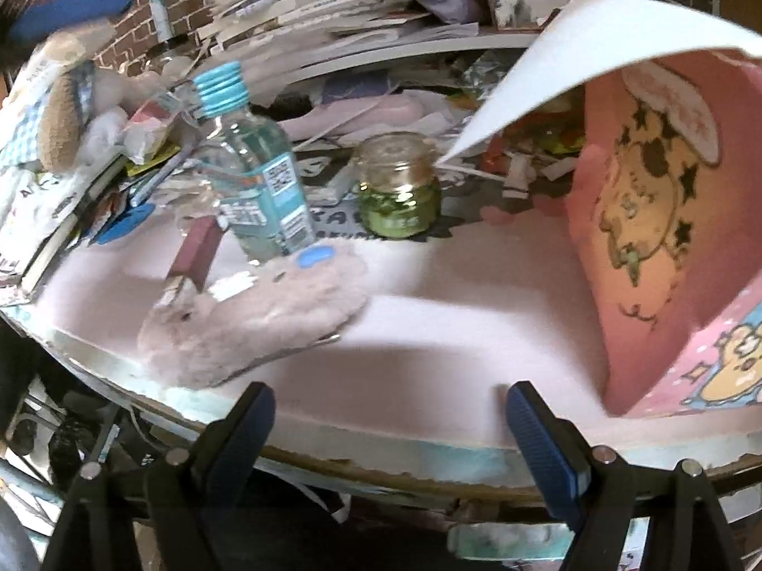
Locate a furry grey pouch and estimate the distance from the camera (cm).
column 259, row 327, 13 cm
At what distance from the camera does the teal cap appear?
Around 11 cm
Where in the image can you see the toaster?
Can't see any toaster
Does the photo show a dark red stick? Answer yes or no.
Yes
